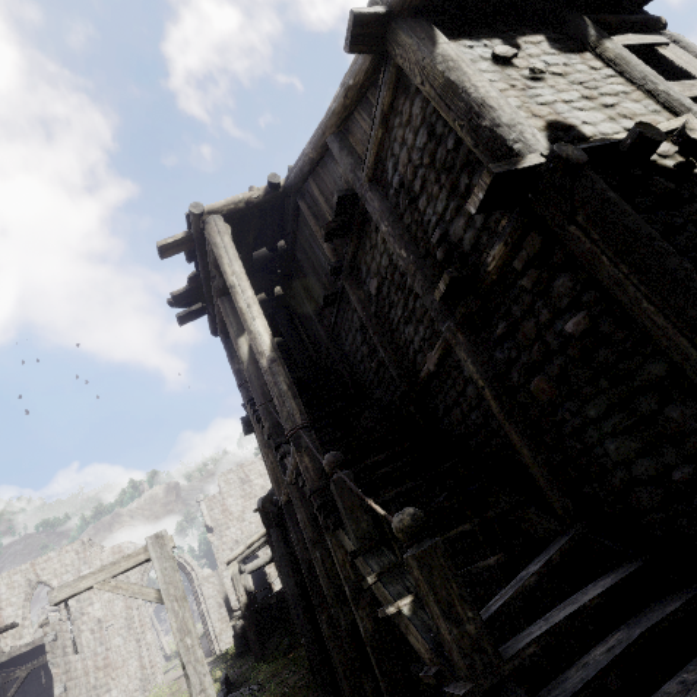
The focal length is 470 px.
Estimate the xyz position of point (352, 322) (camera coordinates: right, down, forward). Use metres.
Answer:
(0.12, -0.60, 10.03)

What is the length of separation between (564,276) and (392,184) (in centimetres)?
335

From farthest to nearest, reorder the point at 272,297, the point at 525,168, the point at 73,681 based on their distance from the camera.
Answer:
1. the point at 73,681
2. the point at 272,297
3. the point at 525,168

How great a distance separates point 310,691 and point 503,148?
1680cm

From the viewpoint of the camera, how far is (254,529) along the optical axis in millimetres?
36007

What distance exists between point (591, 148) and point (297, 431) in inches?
227

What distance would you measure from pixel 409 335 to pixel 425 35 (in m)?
4.27

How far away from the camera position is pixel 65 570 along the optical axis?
108 feet

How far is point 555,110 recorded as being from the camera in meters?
4.74

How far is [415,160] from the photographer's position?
5.94 m

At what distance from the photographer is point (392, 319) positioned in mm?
8221

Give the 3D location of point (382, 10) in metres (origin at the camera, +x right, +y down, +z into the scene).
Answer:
(0.40, -3.92, 5.16)

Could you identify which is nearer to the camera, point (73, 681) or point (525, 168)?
point (525, 168)

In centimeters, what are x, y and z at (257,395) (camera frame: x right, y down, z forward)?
(-196, 99, 1055)

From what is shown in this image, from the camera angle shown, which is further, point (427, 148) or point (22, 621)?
point (22, 621)

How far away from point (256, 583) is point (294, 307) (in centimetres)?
3267

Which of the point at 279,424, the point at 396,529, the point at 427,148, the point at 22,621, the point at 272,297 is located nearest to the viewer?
the point at 396,529

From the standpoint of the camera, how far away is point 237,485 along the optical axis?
1469 inches

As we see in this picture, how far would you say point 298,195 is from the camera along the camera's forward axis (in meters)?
10.4

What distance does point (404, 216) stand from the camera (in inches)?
263

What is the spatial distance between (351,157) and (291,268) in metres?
5.33

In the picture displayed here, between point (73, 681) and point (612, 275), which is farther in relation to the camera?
point (73, 681)

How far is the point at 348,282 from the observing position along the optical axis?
931 cm
